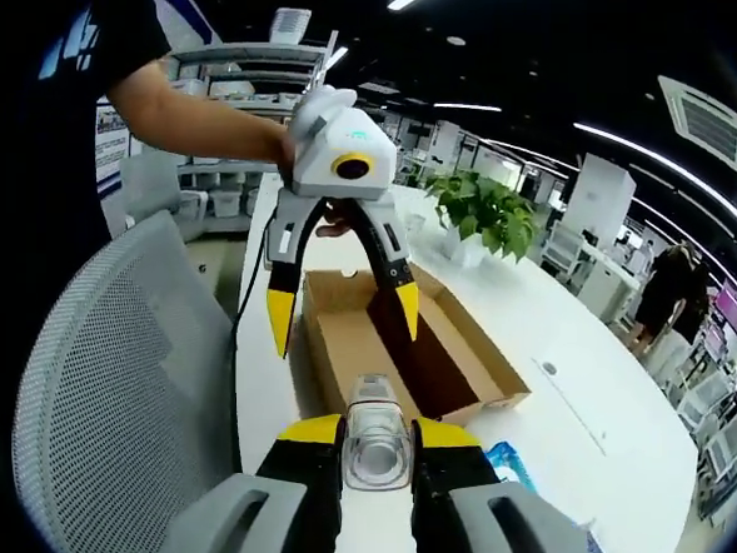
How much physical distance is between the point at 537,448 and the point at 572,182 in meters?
6.055

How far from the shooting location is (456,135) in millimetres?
5528

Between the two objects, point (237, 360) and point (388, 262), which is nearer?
point (388, 262)

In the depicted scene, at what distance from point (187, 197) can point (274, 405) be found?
72.14 inches

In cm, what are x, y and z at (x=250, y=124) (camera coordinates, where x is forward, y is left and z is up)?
(22.2, 12.2, 15.9)

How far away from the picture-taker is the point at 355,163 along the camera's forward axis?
16.8 centimetres

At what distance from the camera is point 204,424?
236 millimetres

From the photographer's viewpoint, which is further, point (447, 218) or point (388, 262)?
point (447, 218)

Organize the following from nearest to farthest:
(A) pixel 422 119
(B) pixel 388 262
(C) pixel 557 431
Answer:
(B) pixel 388 262
(C) pixel 557 431
(A) pixel 422 119

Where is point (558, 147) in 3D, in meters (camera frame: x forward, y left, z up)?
(4.129, -4.045, 2.910)

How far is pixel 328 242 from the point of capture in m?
0.750

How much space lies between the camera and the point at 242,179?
8.819ft

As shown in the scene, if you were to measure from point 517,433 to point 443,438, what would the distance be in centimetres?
36.5

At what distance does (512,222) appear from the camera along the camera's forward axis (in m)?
0.652

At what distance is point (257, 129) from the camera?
226 mm

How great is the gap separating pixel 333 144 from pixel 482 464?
18.0cm

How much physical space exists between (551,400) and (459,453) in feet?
1.588

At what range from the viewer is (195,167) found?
1.725 meters

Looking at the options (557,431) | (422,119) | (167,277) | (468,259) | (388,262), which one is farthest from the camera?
(422,119)

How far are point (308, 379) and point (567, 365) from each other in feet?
1.923

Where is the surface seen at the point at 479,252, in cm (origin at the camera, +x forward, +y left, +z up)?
(79.1, -35.4, 8.1)

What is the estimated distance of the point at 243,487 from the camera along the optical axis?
4.6cm

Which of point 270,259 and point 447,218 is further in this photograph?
point 447,218
